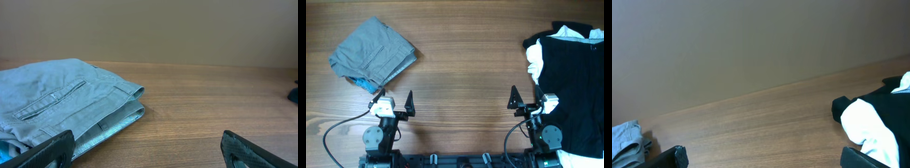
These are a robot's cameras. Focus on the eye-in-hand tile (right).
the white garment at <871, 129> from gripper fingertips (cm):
26.5
